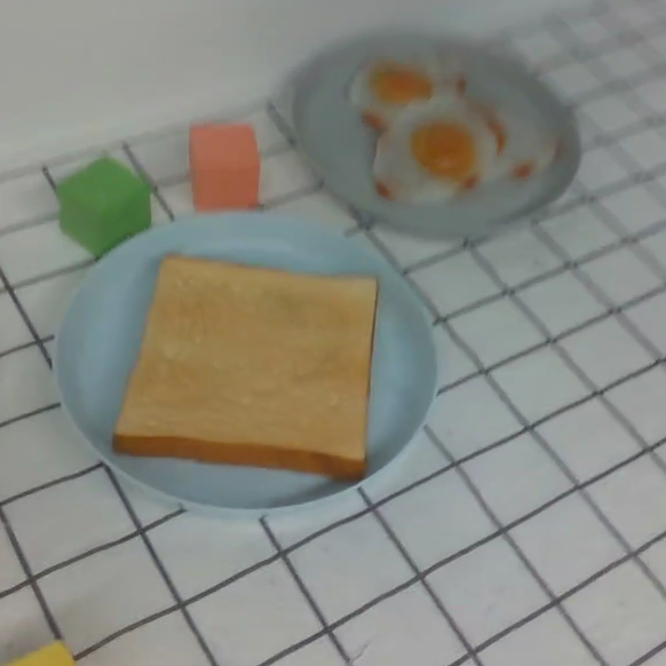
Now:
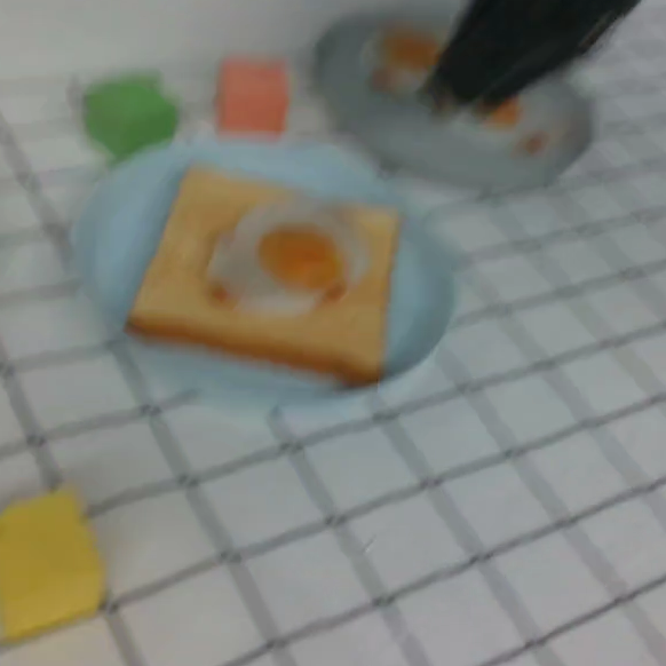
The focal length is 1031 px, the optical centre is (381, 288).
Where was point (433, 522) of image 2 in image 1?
[425, 617]
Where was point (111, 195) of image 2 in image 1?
[88, 300]
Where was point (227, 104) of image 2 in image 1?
[199, 176]
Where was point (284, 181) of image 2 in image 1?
[260, 258]
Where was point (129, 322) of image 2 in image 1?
[115, 439]
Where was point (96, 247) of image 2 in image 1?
[77, 359]
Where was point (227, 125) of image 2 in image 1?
[200, 199]
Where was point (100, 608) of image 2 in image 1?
out of view
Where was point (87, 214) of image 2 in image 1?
[66, 326]
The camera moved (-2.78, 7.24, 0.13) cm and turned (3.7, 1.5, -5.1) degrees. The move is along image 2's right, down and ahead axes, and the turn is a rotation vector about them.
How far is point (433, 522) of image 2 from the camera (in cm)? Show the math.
Match in image 1: (425, 617)
Lens distortion: small
Corrected for the turn = (425, 617) rotated by (-3.7, -1.5, 5.1) degrees = (366, 693)
Disparity in y = 693 - 522 = 171 px
Pixels from centre = 693 - 288 = 405 px
Depth = (focal length · move down - pixels from centre · move ahead) / disparity = (1031 · 7.24 - 405 · 0.13) / 171 = (7464.44 - 52.65) / 171 = 7411.79 / 171 = 43.3 cm
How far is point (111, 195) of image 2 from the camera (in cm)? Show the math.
Match in image 1: (88, 300)
Lens distortion: small
Corrected for the turn = (88, 300) rotated by (-3.7, -1.5, 5.1) degrees = (55, 339)
Disparity in y = 339 - 195 = 144 px
Pixels from centre = 339 - 288 = 51 px
Depth = (focal length · move down - pixels from centre · move ahead) / disparity = (1031 · 7.24 - 51 · 0.13) / 144 = (7464.44 - 6.63) / 144 = 7457.81 / 144 = 51.8 cm
